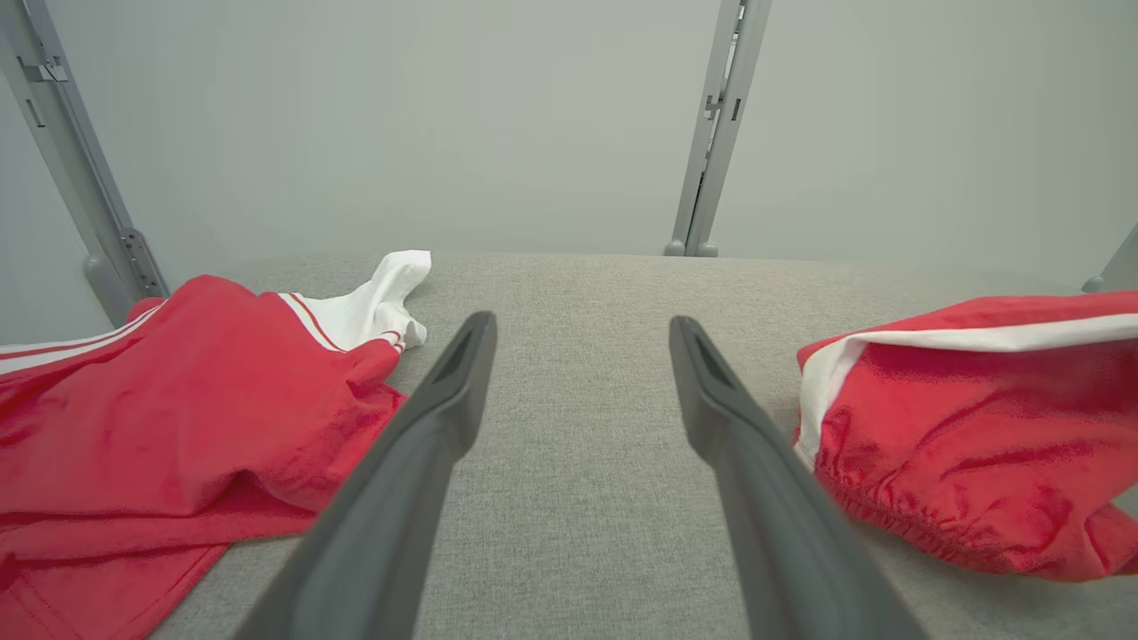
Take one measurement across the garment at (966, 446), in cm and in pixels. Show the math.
Real size ≈ 12.7 cm
Opposite edges: (966, 302), (966, 566)
Size in the image = 566 − 302 = 264 px
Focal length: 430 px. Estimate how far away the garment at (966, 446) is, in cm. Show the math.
Distance from the camera = focal length × real size / size in the image = 430 × 12.7 / 264 = 20.7 cm
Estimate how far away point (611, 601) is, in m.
0.181
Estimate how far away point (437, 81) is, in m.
0.661
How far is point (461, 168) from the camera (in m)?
0.735
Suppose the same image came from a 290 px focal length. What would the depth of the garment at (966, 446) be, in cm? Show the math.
Distance from the camera = focal length × real size / size in the image = 290 × 12.7 / 264 = 14.0 cm
